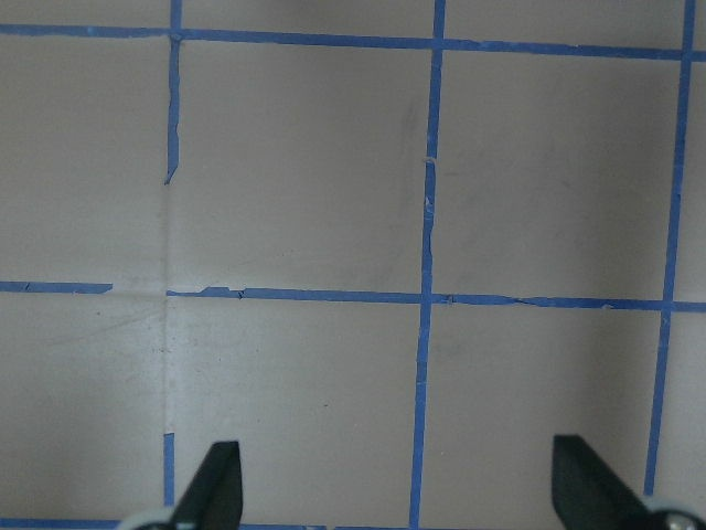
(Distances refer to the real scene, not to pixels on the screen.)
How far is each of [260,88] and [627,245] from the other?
38.3 cm

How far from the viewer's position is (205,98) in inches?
18.80

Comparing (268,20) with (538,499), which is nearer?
(268,20)

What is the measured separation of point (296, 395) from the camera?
50.3 cm

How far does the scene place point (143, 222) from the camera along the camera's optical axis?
486mm

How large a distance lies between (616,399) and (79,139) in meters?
0.579

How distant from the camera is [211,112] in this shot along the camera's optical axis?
0.479 meters

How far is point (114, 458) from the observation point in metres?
0.505

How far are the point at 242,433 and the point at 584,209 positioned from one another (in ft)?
1.313

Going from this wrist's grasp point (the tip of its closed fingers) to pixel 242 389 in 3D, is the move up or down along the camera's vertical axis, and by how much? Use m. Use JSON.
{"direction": "down", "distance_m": 0.065}

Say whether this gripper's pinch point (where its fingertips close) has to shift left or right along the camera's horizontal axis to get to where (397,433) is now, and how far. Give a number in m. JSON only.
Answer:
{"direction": "right", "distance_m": 0.027}

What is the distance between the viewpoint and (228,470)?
13.2cm

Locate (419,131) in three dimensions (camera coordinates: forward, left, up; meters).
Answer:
(0.484, -0.057, 0.123)

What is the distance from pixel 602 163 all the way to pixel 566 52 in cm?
11.1

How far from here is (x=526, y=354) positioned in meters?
0.504

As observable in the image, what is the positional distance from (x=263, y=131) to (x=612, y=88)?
1.098 feet

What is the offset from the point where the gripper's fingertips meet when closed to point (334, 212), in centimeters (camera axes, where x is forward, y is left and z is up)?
(32.9, 3.5, 10.7)

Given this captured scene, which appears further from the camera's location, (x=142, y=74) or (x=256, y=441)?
(x=256, y=441)

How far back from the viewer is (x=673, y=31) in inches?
18.92

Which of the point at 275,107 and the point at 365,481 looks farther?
the point at 365,481

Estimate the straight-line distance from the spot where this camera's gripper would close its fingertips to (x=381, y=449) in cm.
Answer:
37.3

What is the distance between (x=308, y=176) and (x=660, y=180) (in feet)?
1.114

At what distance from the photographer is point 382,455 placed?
51.0 centimetres

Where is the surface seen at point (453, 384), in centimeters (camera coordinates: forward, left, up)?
(50.5, -9.3, -12.2)

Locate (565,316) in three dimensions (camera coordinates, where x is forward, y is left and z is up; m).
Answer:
(0.502, -0.202, -0.054)
